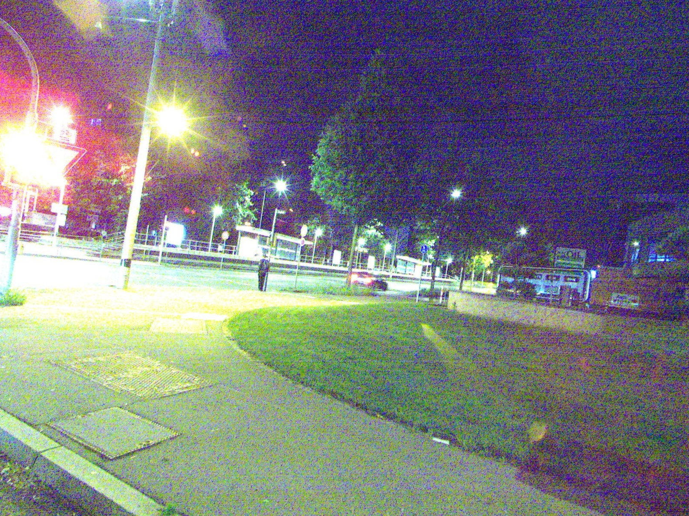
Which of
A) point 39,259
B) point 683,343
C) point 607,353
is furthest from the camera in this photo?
point 39,259

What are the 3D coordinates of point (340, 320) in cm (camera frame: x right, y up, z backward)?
(-7, -115, -811)

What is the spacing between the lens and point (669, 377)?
17.8ft

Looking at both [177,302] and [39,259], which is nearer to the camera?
[177,302]

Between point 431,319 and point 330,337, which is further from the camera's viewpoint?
point 431,319

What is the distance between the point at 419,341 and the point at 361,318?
178 cm

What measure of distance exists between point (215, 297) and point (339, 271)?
151 ft

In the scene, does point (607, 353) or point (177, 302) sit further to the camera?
point (177, 302)

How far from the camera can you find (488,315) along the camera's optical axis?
8.01 meters

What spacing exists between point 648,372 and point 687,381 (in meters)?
0.42

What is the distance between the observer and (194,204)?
6355 cm

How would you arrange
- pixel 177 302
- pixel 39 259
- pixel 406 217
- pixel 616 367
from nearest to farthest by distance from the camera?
pixel 616 367, pixel 177 302, pixel 39 259, pixel 406 217

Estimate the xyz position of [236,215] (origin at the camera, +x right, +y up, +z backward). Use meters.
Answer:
(-14.28, 5.45, -56.06)

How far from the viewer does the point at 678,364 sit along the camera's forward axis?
5949mm

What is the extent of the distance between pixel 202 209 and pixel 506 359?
51.9 metres

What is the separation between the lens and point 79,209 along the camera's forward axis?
1906 inches

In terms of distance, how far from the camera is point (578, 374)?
5333mm

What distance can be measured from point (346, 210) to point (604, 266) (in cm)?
4789

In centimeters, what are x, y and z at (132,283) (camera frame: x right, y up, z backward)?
(-833, -97, -1660)

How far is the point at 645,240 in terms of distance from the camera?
50479mm

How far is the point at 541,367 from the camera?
547 centimetres

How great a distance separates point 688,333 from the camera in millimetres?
9582

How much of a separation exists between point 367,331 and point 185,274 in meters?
19.3
